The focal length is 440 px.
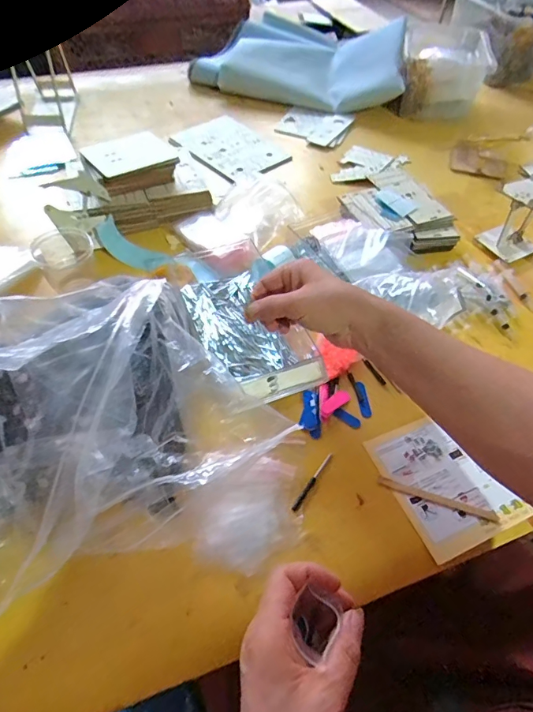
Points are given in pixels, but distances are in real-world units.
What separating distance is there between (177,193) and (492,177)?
1.998 ft

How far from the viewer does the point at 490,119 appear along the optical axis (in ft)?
3.32

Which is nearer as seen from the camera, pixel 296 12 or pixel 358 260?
pixel 358 260

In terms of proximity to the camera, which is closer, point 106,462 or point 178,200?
point 106,462

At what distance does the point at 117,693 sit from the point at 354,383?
0.38 metres

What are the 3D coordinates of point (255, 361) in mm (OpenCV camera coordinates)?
(-14, 6, 547)

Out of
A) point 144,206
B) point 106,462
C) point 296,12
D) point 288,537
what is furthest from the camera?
point 296,12

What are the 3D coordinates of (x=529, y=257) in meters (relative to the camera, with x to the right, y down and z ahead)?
(0.425, -0.159, 0.714)

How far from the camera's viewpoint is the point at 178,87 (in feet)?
3.48

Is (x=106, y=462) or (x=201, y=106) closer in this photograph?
(x=106, y=462)

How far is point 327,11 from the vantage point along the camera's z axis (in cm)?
208.3

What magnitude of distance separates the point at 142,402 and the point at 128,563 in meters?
0.15

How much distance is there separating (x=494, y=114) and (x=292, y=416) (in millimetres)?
942

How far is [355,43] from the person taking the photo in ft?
3.45

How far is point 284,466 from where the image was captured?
471 mm

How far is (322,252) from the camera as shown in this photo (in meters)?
0.63

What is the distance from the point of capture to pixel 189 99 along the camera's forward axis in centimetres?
101.9

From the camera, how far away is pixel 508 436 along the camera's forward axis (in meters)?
0.34

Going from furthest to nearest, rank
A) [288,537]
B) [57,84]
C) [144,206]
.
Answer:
1. [57,84]
2. [144,206]
3. [288,537]

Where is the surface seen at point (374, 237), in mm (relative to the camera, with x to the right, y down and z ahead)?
(154, -169, 630)

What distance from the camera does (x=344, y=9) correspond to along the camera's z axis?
203.0cm

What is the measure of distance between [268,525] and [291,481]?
0.05m

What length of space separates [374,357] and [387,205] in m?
0.40
